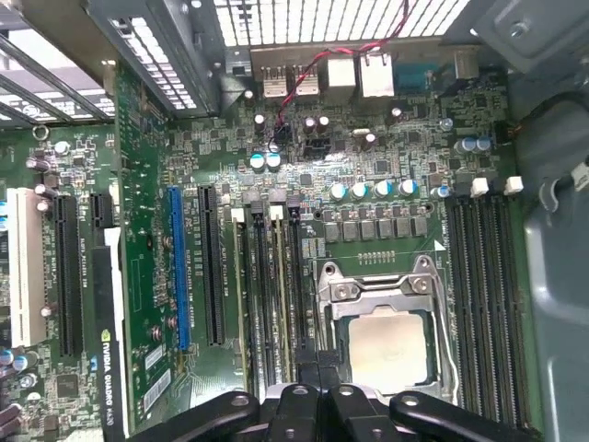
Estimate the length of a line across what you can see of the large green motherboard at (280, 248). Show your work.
Physical size: about 28.2 cm
Edge pixels: (43, 255), (521, 242)
Apparent size = sqrt((521 - 43)^2 + (255 - 242)^2) = 478 px
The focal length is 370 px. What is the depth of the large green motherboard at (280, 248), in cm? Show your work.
Distance = focal length * physical size / apparent size = 370 * 28.2 / 478 = 21.8 cm
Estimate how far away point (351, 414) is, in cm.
9.7
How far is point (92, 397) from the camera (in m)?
0.206
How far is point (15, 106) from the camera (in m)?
0.187
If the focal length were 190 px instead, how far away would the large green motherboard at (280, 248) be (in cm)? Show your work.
Distance = focal length * physical size / apparent size = 190 * 28.2 / 478 = 11.2 cm
